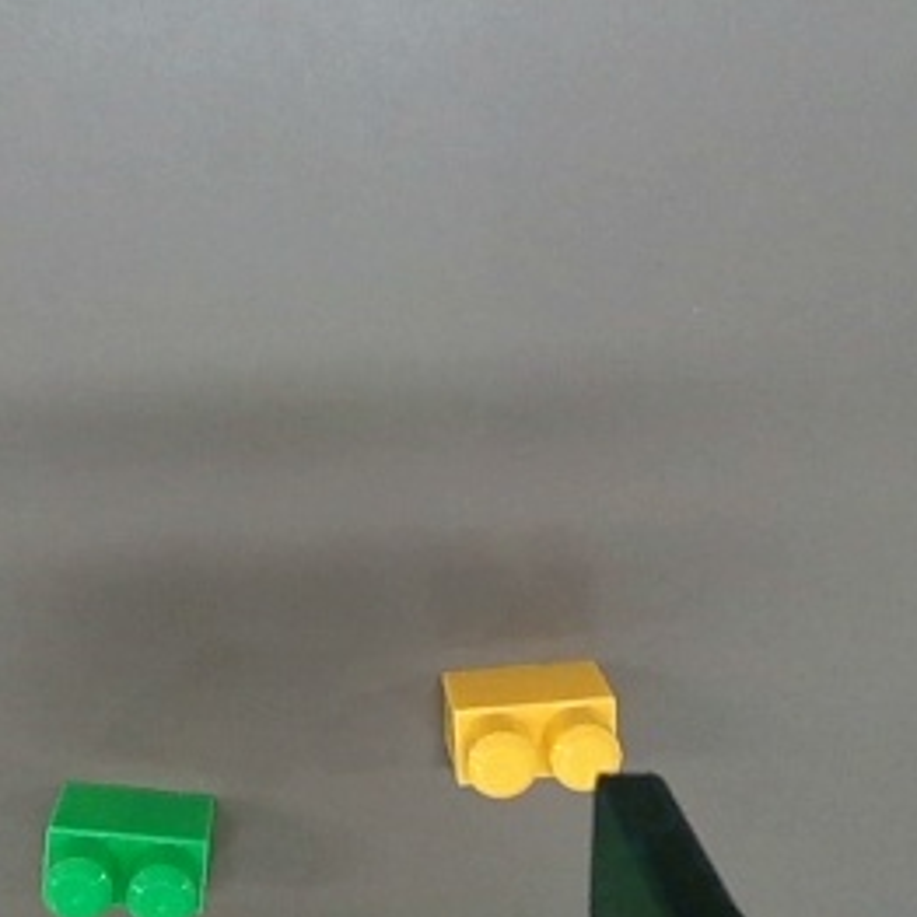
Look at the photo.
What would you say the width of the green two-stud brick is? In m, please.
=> 0.062 metres
